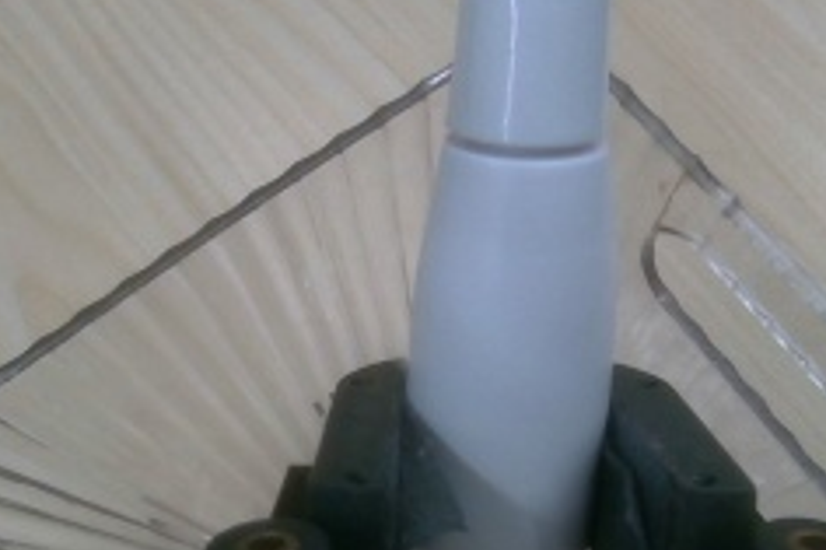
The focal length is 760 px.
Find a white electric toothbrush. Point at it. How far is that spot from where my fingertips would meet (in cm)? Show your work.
Where the fingertips would meet: at (485, 415), depth: about 11.2 cm
White electric toothbrush: at (516, 282), depth: about 7.9 cm
Ahead = object depth - fingertip depth = 7.9 - 11.2 = -3.3 cm
Right of the fingertips: about 0.1 cm
Down from the fingertips: about -1.6 cm
Total distance = sqrt(ahead^2 + right^2 + down^2) = sqrt((-3.3)^2 + 0.1^2 + (-1.6)^2) = 3.7 cm
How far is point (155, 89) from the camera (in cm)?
23.5
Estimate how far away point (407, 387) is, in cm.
9.2
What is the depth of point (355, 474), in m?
0.07
